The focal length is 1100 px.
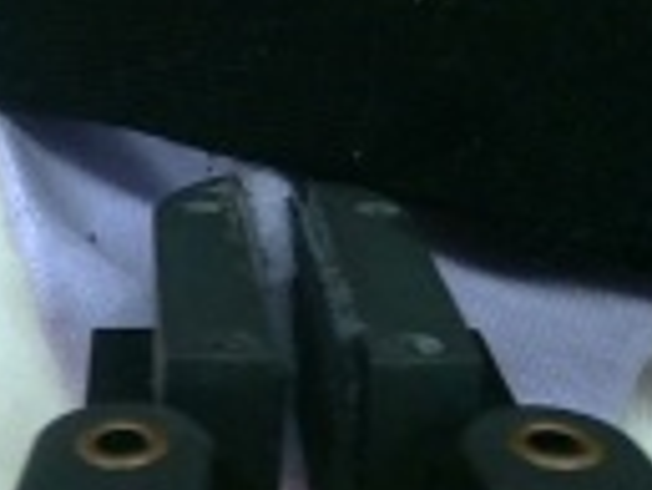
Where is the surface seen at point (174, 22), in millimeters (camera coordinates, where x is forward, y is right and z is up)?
(99, -14, 20)

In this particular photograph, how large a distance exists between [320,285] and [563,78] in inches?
1.17

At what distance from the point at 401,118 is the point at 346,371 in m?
0.028

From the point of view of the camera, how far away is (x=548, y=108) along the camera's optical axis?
0.098m

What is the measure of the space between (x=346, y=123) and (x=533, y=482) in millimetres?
39

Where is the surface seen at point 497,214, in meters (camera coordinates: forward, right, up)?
(0.098, 0.015, 0.003)

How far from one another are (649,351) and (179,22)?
5.0 cm

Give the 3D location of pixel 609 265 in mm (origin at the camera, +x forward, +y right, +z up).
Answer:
(101, 25, -2)

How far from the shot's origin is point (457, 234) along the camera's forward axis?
10.4cm

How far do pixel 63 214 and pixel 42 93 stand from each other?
1.1cm

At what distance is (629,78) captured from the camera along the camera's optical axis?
0.098 metres

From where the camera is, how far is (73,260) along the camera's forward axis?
0.096 metres

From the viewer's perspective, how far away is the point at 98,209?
0.103 metres

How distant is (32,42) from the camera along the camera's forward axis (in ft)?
0.327

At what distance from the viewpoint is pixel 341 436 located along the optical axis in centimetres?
8.1

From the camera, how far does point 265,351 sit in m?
0.079

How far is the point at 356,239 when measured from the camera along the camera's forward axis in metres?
0.093

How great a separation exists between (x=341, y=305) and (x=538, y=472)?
0.065 ft
